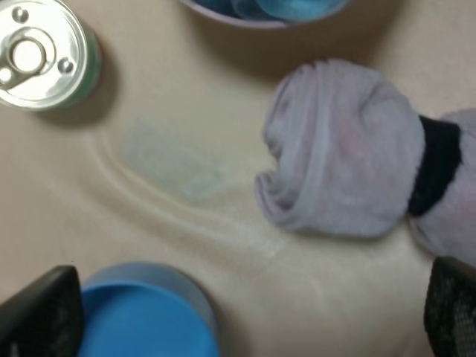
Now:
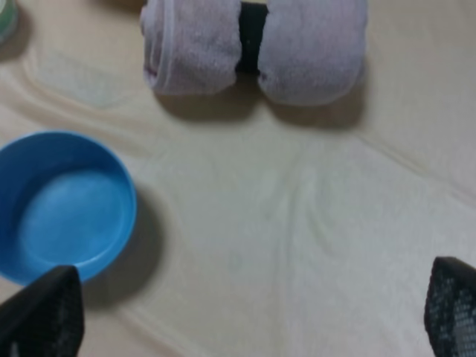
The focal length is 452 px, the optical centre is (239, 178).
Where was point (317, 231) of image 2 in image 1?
out of view
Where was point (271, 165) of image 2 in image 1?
[396, 305]
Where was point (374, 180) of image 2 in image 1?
out of view
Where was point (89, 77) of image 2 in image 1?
[184, 162]
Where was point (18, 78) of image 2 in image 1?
[95, 153]
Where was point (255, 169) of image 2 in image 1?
[373, 307]
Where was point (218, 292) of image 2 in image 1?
out of view
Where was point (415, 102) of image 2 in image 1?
out of view
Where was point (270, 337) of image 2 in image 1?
out of view
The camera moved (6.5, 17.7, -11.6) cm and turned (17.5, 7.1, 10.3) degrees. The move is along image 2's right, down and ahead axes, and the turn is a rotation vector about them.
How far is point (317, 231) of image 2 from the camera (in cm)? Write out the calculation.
Match in image 1: out of view, so can't triangulate
Depth by eye ≈ 40.4 cm
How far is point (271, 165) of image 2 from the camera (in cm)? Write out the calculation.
Match in image 1: (396, 305)
Lens distortion: small
Without the rotation = (396, 305) rotated by (-17.5, -7.1, -10.3) degrees = (387, 433)
Disparity in y = 433 - 165 = 268 px
Pixels from centre = 433 - 178 = 255 px
Depth = (focal length × move down - pixels from centre × move ahead) / disparity = (452 × 17.7 - 255 × (-11.6)) / 268 = (8000.4 - (-2958)) / 268 = 10958.4 / 268 = 40.9 cm
